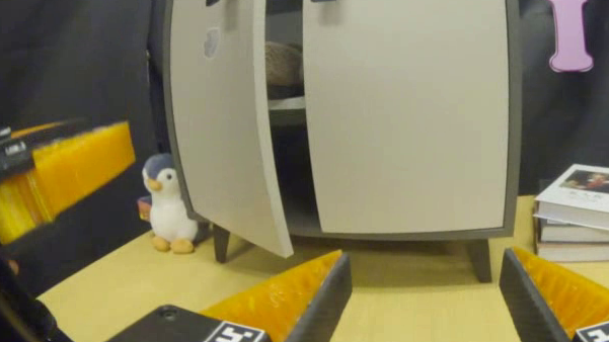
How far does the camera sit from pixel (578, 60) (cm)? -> 62.1
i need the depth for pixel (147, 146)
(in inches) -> 34.9
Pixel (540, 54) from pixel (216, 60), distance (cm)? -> 84.6
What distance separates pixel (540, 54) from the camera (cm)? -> 66.6
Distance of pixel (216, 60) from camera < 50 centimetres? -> Yes
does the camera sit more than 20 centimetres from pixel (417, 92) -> Yes
